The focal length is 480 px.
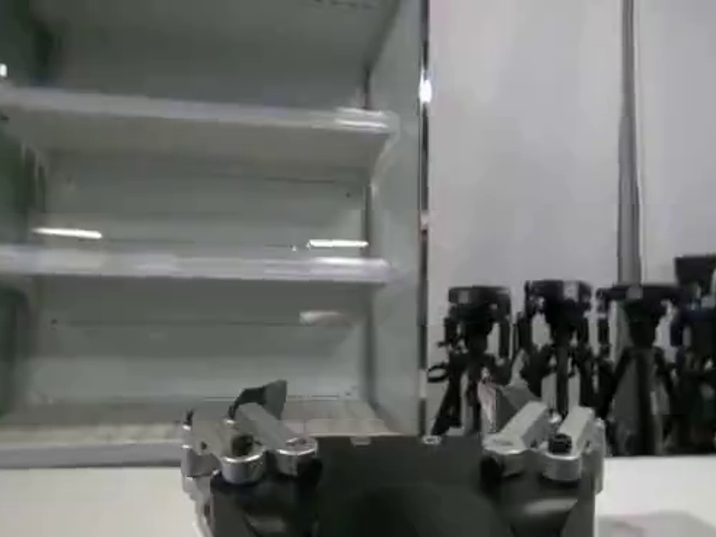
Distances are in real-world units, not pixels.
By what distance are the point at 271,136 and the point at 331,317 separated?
53.0 centimetres

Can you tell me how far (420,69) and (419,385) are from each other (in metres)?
0.661

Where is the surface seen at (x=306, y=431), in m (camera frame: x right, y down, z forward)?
(-0.113, 0.359, 1.057)

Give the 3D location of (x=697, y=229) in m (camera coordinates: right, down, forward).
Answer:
(1.385, -0.157, 1.951)

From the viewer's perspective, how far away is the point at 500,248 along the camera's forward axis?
1774mm

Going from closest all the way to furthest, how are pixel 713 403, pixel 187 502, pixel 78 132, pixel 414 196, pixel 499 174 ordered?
pixel 187 502 → pixel 414 196 → pixel 78 132 → pixel 713 403 → pixel 499 174

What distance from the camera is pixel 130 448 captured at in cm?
92.3

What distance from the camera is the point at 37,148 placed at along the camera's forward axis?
1.253 metres

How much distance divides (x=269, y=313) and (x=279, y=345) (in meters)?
0.095

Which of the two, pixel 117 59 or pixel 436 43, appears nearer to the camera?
pixel 117 59

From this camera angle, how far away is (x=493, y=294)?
1145 millimetres

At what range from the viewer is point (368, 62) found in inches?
56.34

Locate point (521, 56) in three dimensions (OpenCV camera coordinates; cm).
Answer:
(63.4, -82.4, 187.3)

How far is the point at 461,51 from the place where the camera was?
5.973ft

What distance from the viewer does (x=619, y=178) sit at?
6.264 ft

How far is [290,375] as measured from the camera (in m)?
1.359

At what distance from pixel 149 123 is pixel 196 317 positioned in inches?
20.48

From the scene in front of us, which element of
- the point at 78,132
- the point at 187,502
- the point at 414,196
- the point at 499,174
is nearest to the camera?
the point at 187,502

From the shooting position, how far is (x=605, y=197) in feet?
6.201

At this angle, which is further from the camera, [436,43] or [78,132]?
[436,43]

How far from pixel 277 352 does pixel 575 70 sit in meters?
1.598

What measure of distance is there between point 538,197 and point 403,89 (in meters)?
0.922
